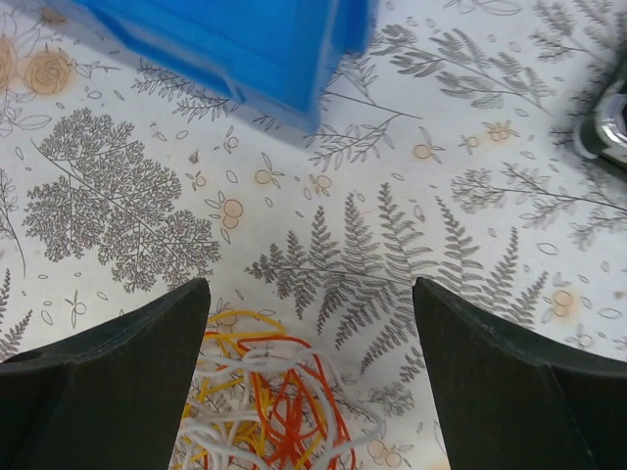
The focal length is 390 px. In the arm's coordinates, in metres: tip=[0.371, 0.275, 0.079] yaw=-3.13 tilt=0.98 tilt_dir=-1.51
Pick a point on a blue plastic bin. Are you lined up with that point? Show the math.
Blue plastic bin: at (292, 59)
Spot straight below the gripper: (320, 286)
Error right in the image ≈ -0.007 m
Error up in the image ≈ 0.092 m
Image right, in the arm's axes = (cos(yaw), sin(yaw)) = (cos(-3.13), sin(-3.13)) = (-1.000, -0.012)
Image up, in the arm's axes = (-sin(yaw), cos(yaw)) = (0.012, -1.000)
Move = error right × image right + error up × image up = -0.007 × (-1.000, -0.012) + 0.092 × (0.012, -1.000) = (0.008, -0.092) m
New position = tip + move = (0.371, 0.275) + (0.008, -0.092) = (0.379, 0.183) m
Distance to move = √(0.008² + (-0.092)²) = 0.092 m
Lined up (within 0.02 m)? 0.092 ≥ 0.02, so no
